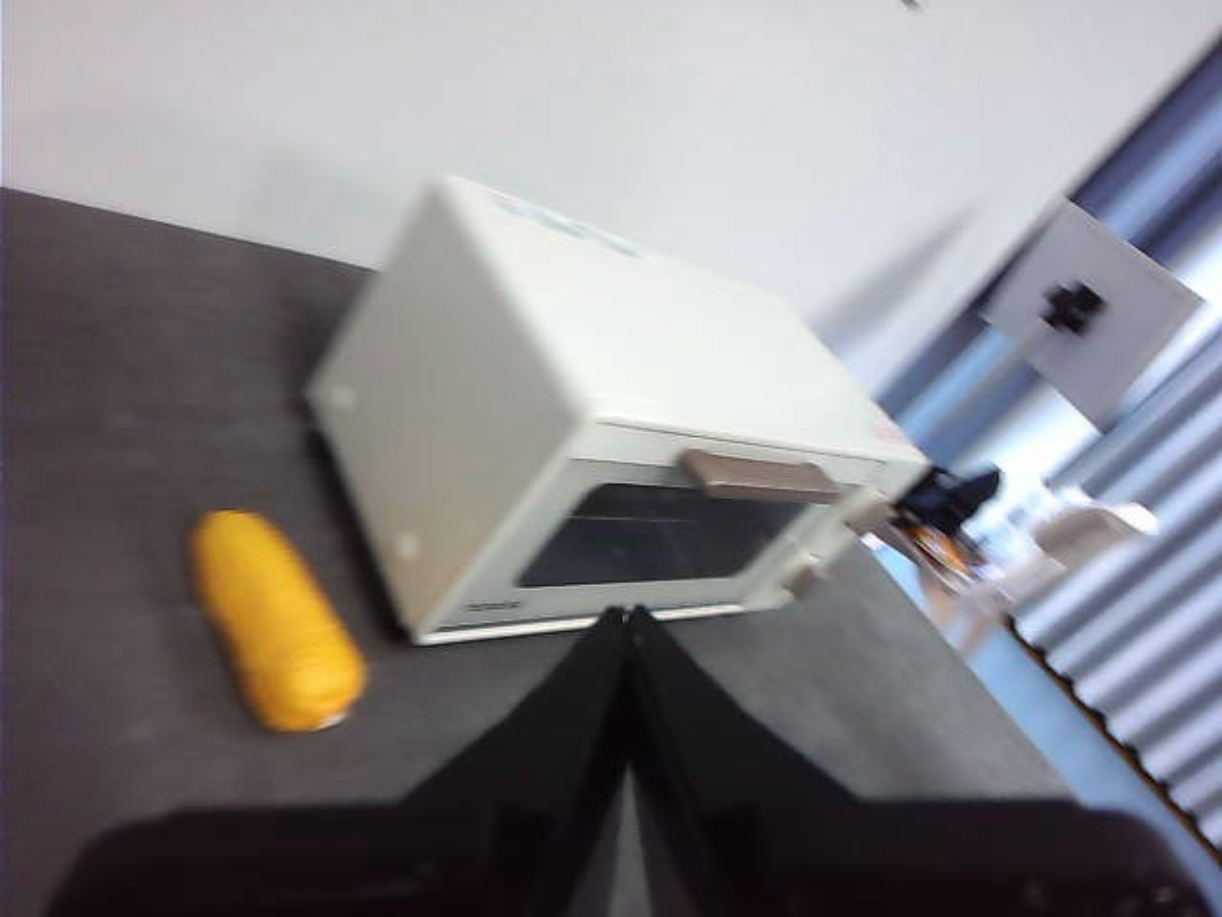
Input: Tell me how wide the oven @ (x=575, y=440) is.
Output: 0.280 metres
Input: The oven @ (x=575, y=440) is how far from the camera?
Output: 0.408 metres
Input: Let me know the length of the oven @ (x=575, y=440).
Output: 0.407 metres
